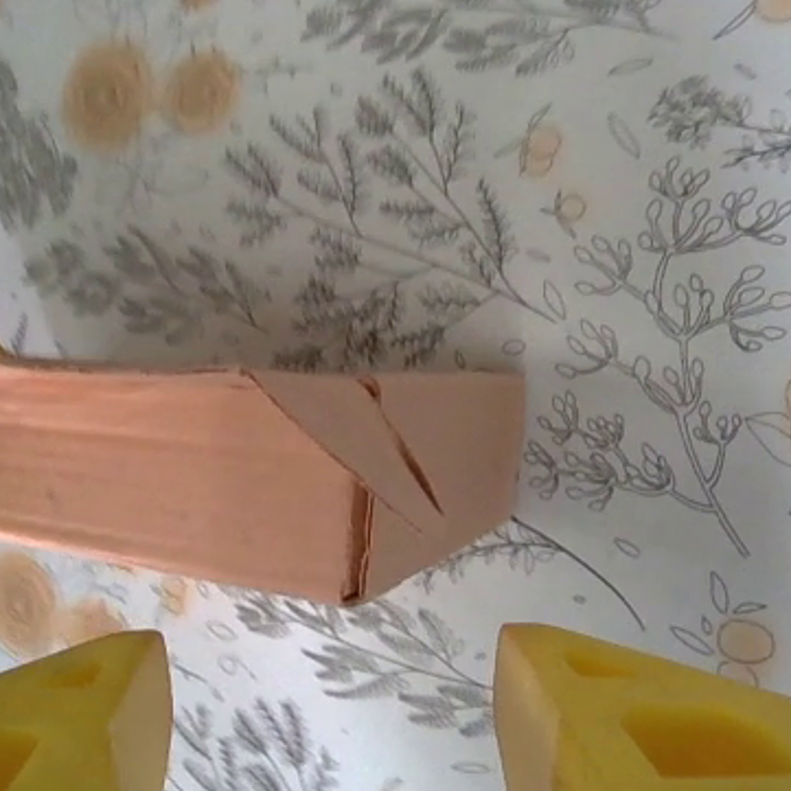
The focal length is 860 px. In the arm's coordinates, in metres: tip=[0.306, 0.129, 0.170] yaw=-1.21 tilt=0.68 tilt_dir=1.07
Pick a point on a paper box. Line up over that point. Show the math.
Paper box: pixel (307, 485)
Going straight down, the gripper lands at: (593, 500)
Offset right in the picture: about -0.025 m
Offset up in the picture: about 0.015 m
Picture right, in the arm's axes = (cos(yaw), sin(yaw)) = (cos(-1.21), sin(-1.21)) = (0.353, -0.936)
Picture up, in the arm's axes = (-sin(yaw), cos(yaw)) = (0.936, 0.353)
Move = offset right * picture right + offset up * picture up = -0.025 * (0.353, -0.936) + 0.015 * (0.936, 0.353) = (0.005, 0.029) m
Goal = tip + move = (0.306, 0.129) + (0.005, 0.029) = (0.311, 0.158) m
Distance to move = sqrt(0.005^2 + 0.029^2) = 0.029 m
Already lined up (within 0.02 m)? 0.029 >= 0.02, so no
